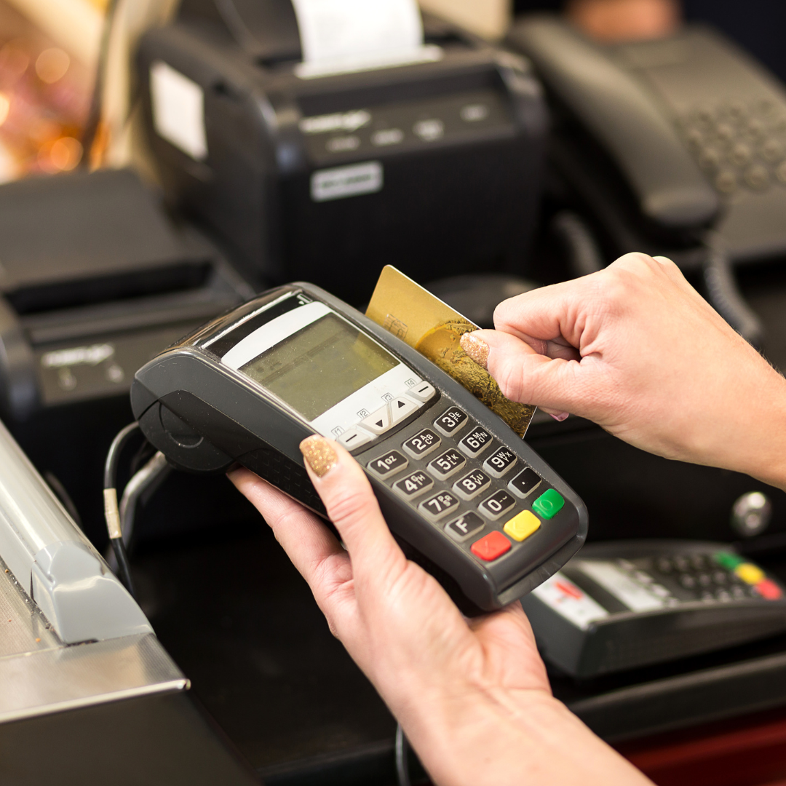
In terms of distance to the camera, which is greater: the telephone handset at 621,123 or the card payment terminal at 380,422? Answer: the telephone handset
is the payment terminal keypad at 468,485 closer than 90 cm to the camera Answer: yep
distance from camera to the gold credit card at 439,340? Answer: 49.6 cm
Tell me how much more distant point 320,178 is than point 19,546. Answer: 15.4 cm
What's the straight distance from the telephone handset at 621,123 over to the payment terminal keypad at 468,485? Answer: 32.5 cm
